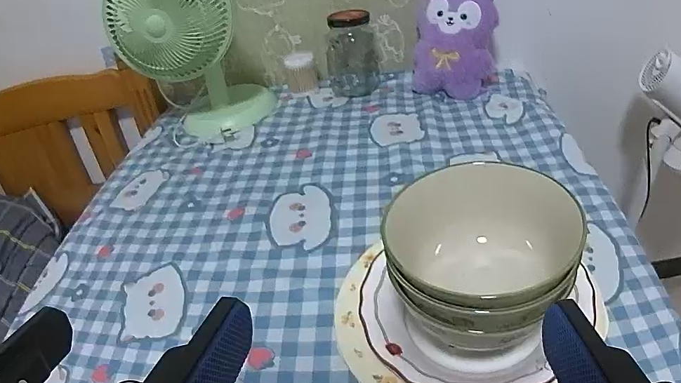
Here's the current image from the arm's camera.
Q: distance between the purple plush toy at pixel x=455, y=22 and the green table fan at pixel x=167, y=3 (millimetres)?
~432 millimetres
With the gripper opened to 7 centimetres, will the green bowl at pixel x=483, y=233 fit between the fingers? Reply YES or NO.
NO
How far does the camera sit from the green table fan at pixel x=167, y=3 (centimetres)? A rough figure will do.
Roughly 48 centimetres from the viewpoint.
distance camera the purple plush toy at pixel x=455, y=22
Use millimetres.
Depth: 645 millimetres.
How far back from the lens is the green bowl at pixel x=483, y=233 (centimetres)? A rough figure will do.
It's roughly 29 centimetres from the lens.
